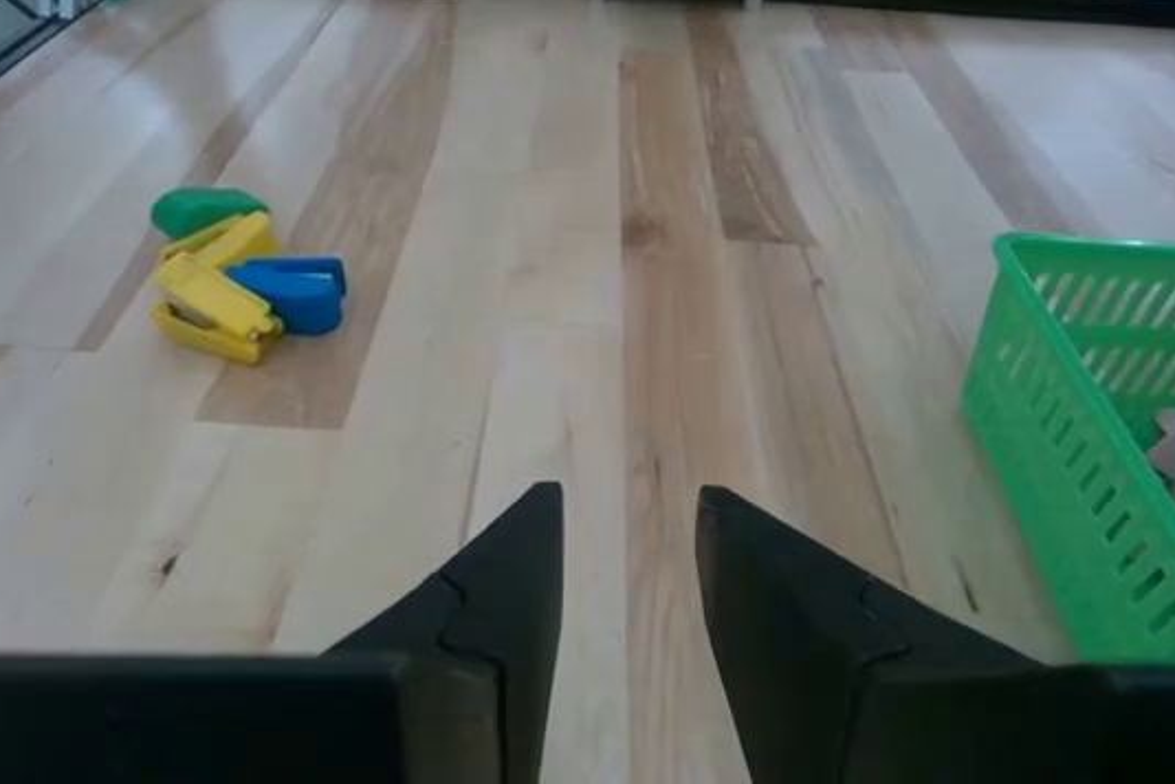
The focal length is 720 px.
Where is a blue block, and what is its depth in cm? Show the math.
Location: (302, 285)
Opposite edges: (287, 258), (287, 331)
Size in the image = 331 - 258 = 73 px
True size: about 2.6 cm
Distance = focal length * true size / size in the image = 720 * 2.6 / 73 = 25.6 cm
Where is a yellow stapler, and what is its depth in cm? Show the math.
Location: (214, 318)
Opposite edges: (154, 277), (263, 348)
Size in the image = sqrt((263 - 154)^2 + (348 - 277)^2) = 130 px
True size: about 4.0 cm
Distance = focal length * true size / size in the image = 720 * 4.0 / 130 = 22.2 cm
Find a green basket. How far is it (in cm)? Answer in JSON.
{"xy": [1107, 318], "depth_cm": 22.2}
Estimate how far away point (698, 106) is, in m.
0.382
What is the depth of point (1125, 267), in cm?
21.3
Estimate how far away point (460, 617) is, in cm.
6.6
